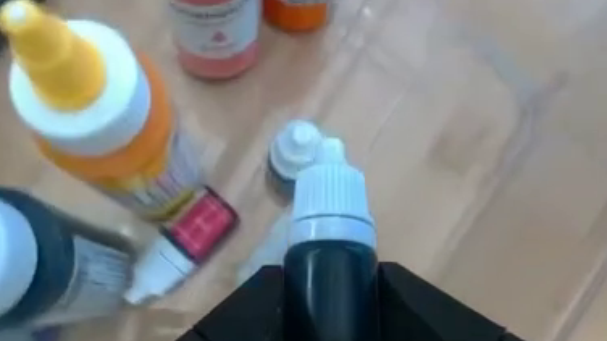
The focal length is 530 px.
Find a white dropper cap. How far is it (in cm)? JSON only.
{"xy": [331, 204], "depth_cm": 10.4}
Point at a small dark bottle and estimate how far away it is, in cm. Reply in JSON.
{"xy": [331, 312], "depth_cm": 9.4}
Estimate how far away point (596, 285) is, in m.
0.209
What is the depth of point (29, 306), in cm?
11.9
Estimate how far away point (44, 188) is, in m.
0.204
